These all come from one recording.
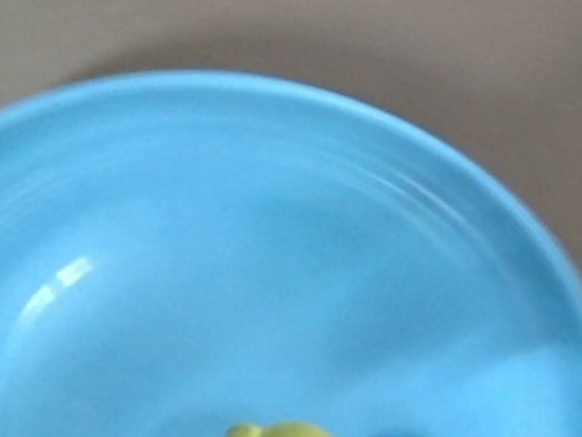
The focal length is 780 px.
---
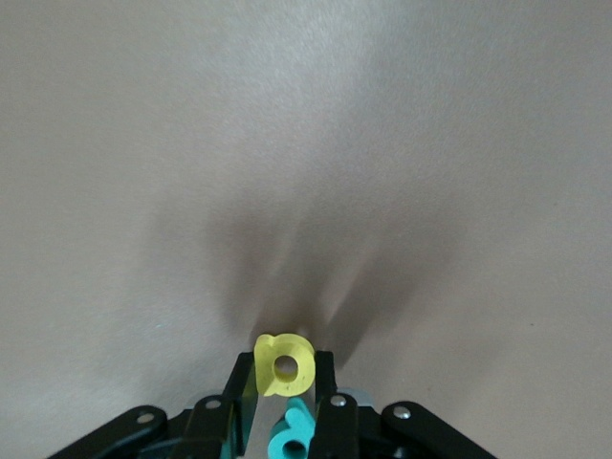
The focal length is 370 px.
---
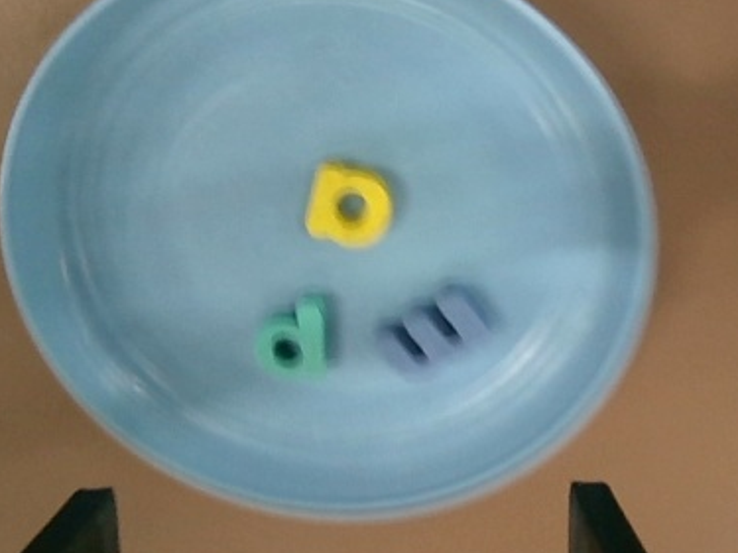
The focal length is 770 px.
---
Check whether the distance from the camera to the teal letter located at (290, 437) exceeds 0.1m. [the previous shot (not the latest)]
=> Yes
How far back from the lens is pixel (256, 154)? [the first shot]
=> Maybe 0.181m.
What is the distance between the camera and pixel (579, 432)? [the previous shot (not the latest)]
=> Roughly 0.176m from the viewpoint.
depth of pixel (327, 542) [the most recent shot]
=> The depth is 0.324m.
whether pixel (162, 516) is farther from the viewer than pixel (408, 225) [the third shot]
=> Yes
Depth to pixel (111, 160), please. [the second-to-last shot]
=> Somewhere near 0.146m.
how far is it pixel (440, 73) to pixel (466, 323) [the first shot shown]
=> ~0.062m
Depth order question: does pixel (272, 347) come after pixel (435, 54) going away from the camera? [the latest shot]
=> Yes
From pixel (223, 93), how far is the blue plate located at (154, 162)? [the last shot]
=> It's about 0.033m.
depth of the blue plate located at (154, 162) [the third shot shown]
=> About 0.243m.
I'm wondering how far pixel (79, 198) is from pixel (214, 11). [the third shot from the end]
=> Just about 0.054m.
